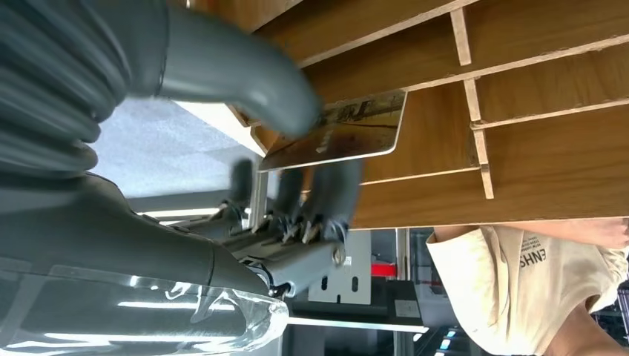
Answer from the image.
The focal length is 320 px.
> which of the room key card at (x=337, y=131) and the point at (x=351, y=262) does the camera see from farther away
point at (x=351, y=262)
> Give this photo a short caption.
Robot hand holding a shiny card
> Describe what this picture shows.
A dark grey robotic hand holds a shiny card in front of a brown wooden structure with compartments, while a person in a cream shirt is partly visible at the right.
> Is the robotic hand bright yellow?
No, it's dark grey.
